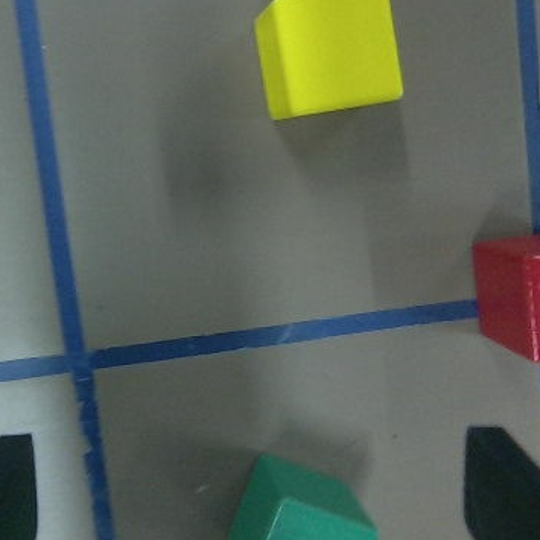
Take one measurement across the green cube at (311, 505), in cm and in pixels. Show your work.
True size ≈ 5.7 cm
Opposite edges: (241, 505), (359, 505)
Apparent size = 359 − 241 = 118 px
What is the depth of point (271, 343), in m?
0.354
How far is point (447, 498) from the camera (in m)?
0.369
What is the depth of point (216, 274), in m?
0.349
